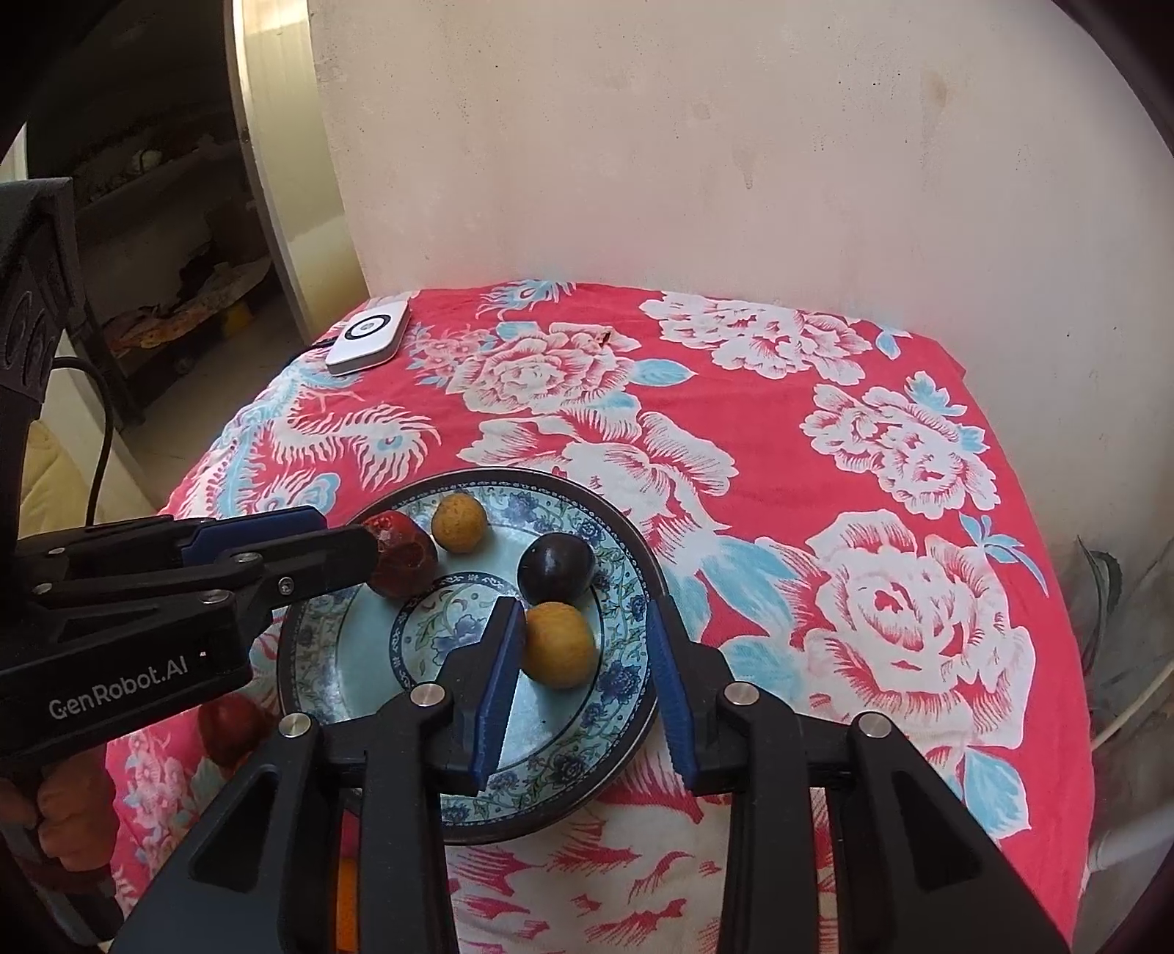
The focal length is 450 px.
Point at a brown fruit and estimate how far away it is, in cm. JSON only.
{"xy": [457, 520], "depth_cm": 16.5}
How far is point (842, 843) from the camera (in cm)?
5.0
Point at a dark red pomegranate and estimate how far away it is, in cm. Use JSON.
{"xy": [398, 562], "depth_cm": 15.0}
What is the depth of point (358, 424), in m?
0.255
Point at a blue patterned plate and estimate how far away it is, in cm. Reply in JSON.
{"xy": [587, 704], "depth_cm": 13.3}
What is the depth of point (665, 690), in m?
0.089
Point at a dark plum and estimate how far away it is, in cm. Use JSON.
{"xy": [555, 567], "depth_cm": 14.4}
